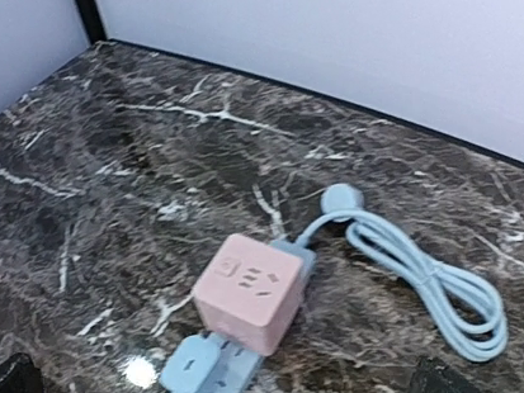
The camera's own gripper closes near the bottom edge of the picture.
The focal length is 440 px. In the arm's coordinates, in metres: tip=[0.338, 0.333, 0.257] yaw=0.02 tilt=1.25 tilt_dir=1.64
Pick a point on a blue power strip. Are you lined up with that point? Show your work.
Blue power strip: at (212, 374)
Where the gripper would land, going straight down: below the image
Offset right in the image ≈ -0.036 m
Offset up in the image ≈ 0.068 m
Image right, in the arm's axes = (cos(yaw), sin(yaw)) = (cos(0.02), sin(0.02)) = (1.000, 0.020)
Image up, in the arm's axes = (-sin(yaw), cos(yaw)) = (-0.020, 1.000)
Move = offset right × image right + offset up × image up = -0.036 × (1.000, 0.020) + 0.068 × (-0.020, 1.000) = (-0.037, 0.067) m
Target = tip + move = (0.338, 0.333) + (-0.037, 0.067) = (0.301, 0.400) m
Distance to move = √((-0.037)² + 0.067²) = 0.077 m
Lined up (within 0.02 m)? 0.077 ≥ 0.02, so no
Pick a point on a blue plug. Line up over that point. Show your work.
Blue plug: at (193, 358)
Where the gripper would land, going straight down: below the image
Offset right in the image ≈ -0.046 m
Offset up in the image ≈ 0.076 m
Image right, in the arm's axes = (cos(yaw), sin(yaw)) = (cos(0.02), sin(0.02)) = (1.000, 0.020)
Image up, in the arm's axes = (-sin(yaw), cos(yaw)) = (-0.020, 1.000)
Move = offset right × image right + offset up × image up = -0.046 × (1.000, 0.020) + 0.076 × (-0.020, 1.000) = (-0.048, 0.075) m
Target = tip + move = (0.338, 0.333) + (-0.048, 0.075) = (0.290, 0.408) m
Distance to move = √((-0.048)² + 0.075²) = 0.089 m
Lined up already (within 0.02 m)? 0.089 ≥ 0.02, so no
